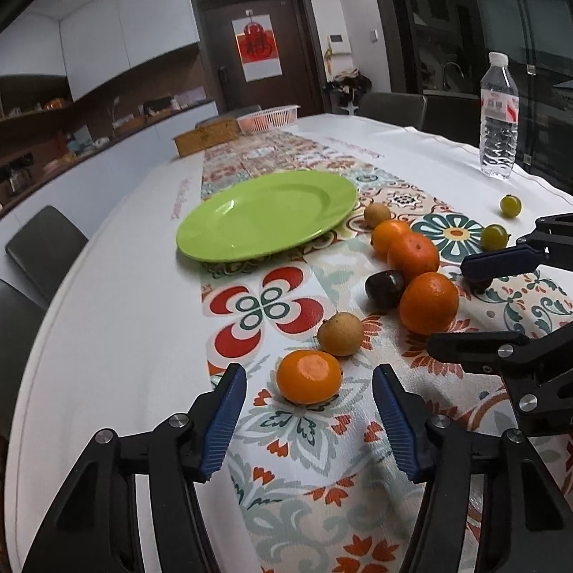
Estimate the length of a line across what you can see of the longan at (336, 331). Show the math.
True size ≈ 2.6 cm
Edges: (322, 325), (362, 344)
Apparent size = √((362 - 322)² + (344 - 325)²) = 44 px
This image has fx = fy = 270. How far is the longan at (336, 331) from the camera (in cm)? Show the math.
Distance from the camera = focal length · true size / apparent size = 270 · 2.6 / 44 = 16.0 cm
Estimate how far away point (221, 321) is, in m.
0.205
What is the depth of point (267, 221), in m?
0.302
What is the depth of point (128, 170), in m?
1.489
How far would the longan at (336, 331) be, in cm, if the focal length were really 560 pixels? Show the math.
Distance from the camera = focal length · true size / apparent size = 560 · 2.6 / 44 = 33.1 cm
